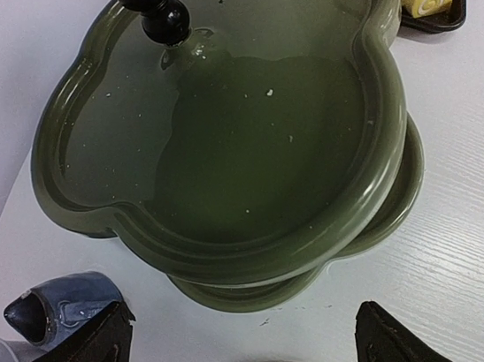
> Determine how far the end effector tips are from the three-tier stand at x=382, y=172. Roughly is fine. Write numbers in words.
Seven centimetres.
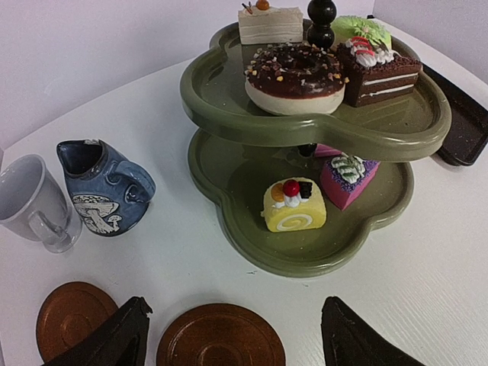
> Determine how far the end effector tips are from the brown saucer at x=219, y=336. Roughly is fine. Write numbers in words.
Thirteen centimetres.
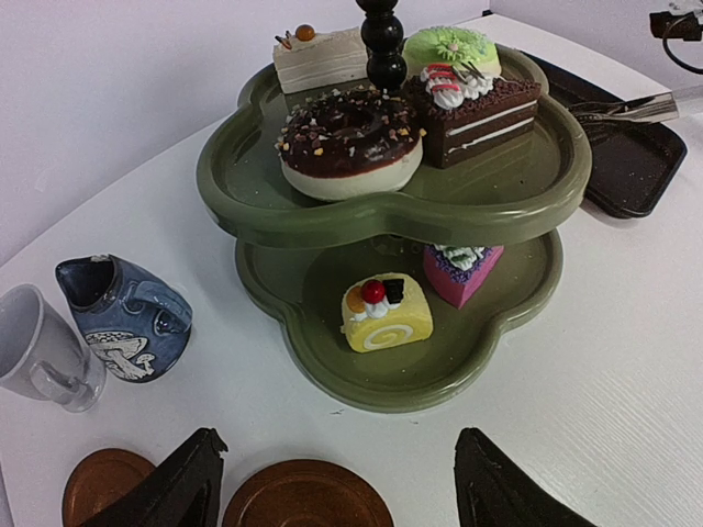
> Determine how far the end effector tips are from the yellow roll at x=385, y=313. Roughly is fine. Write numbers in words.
Fourteen centimetres.
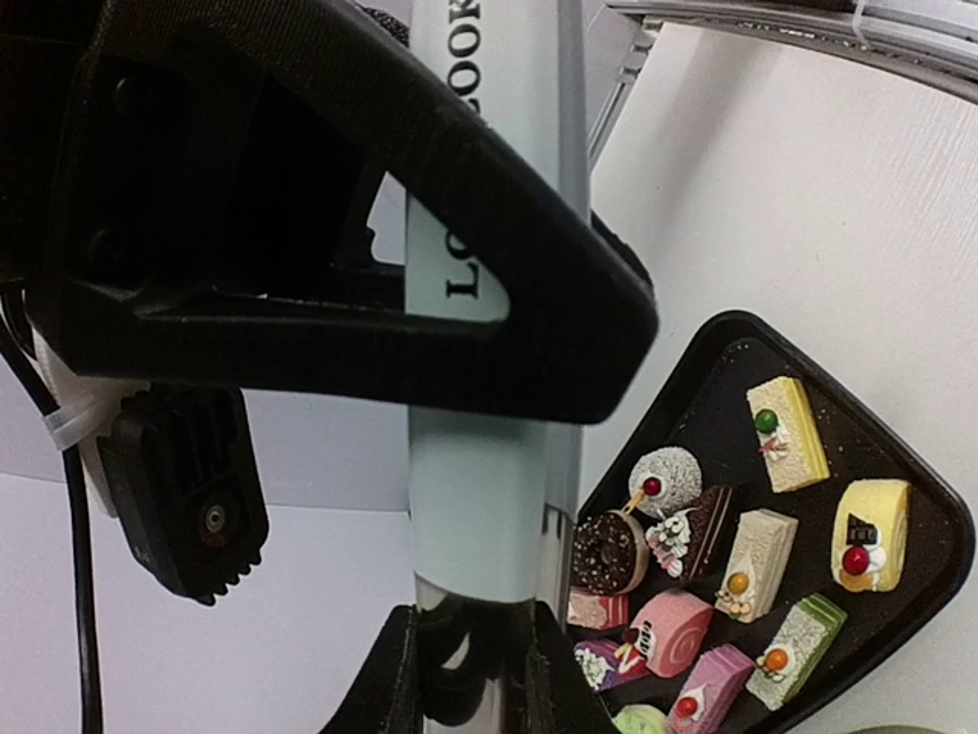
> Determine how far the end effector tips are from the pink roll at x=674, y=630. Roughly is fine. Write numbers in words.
Twenty-seven centimetres.
